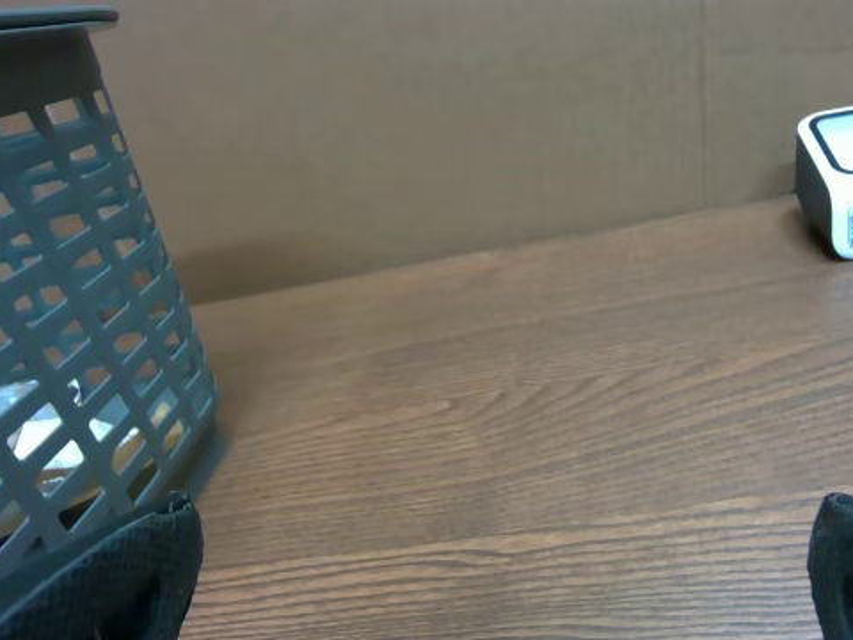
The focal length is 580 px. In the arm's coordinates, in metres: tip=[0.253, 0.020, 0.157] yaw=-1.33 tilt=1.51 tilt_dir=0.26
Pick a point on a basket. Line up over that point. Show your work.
Basket: pixel (73, 390)
Where the gripper would land: below the picture
Offset right in the picture ~ -0.221 m
Offset up in the picture ~ 0.158 m
Picture right, in the arm's axes = (cos(yaw), sin(yaw)) = (cos(-1.33), sin(-1.33)) = (0.238, -0.971)
Picture up, in the arm's axes = (-sin(yaw), cos(yaw)) = (0.971, 0.238)
Move = offset right * picture right + offset up * picture up = -0.221 * (0.238, -0.971) + 0.158 * (0.971, 0.238) = (0.101, 0.252) m
Target = tip + move = (0.253, 0.020) + (0.101, 0.252) = (0.354, 0.272) m
Length of the move = sqrt(0.101**2 + 0.252**2) = 0.271 m
Already lined up (within 0.02 m)? 0.271 >= 0.02, so no
